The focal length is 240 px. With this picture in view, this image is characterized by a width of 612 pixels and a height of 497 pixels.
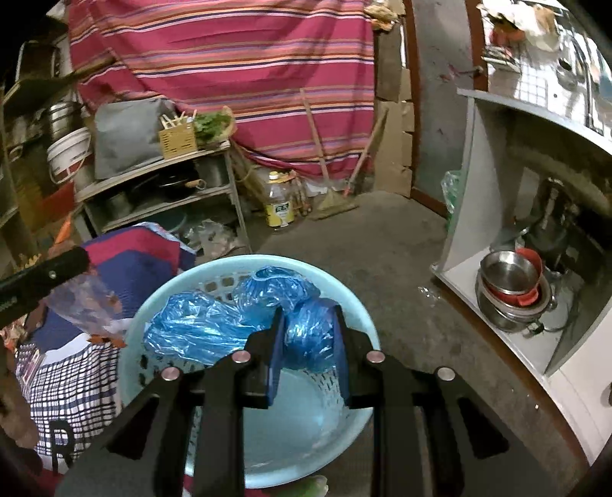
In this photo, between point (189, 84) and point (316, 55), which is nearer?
point (189, 84)

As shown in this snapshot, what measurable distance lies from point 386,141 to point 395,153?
4.26 inches

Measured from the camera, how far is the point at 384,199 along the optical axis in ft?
5.133

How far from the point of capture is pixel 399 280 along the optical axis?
3.083 ft

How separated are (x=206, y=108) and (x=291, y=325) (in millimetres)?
1322

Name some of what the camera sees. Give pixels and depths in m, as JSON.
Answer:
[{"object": "striped curtain", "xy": [230, 57], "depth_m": 0.894}, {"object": "yellow-labelled bottle", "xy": [281, 203], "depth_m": 1.222}, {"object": "crumpled blue plastic bag", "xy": [214, 325], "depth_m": 0.133}, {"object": "wooden shelf", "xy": [160, 164], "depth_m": 0.757}, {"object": "light blue basket", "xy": [134, 337], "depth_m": 0.181}, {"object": "concrete floor", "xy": [383, 249], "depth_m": 1.122}]

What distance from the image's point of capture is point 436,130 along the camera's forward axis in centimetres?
113.9

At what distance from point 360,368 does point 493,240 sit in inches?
44.24

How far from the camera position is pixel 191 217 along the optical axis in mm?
1131

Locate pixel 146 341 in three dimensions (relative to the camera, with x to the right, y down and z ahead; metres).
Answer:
(-0.108, 0.061, 0.122)

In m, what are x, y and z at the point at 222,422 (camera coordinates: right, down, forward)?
(-0.022, 0.044, 0.046)

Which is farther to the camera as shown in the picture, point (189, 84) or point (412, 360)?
point (189, 84)

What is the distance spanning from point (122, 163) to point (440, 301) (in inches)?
59.07

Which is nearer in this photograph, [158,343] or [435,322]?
[158,343]

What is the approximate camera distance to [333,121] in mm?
1327

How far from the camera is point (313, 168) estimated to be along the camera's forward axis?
1.416 metres

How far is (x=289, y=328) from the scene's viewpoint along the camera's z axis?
111 millimetres

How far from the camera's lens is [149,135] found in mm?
740
